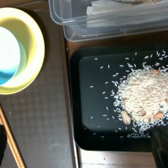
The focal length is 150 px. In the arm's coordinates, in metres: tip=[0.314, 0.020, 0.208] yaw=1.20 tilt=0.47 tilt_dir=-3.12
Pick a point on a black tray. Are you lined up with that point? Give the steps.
Black tray: pixel (91, 126)
Where the gripper would land: (97, 101)
Gap right in the image ≈ -0.012 m
Gap up in the image ≈ -0.053 m
Image right, in the arm's axes = (cos(yaw), sin(yaw)) = (cos(1.20), sin(1.20)) = (0.362, 0.932)
Image up, in the arm's axes = (-sin(yaw), cos(yaw)) = (-0.932, 0.362)
Move = gap right * image right + gap up * image up = -0.012 * (0.362, 0.932) + (-0.053) * (-0.932, 0.362) = (0.045, -0.030) m
New position = tip + move = (0.314, 0.020) + (0.045, -0.030) = (0.359, -0.010) m
Length of the move = sqrt(0.045^2 + (-0.030)^2) = 0.054 m
Lined up (within 0.02 m)? 0.054 >= 0.02, so no
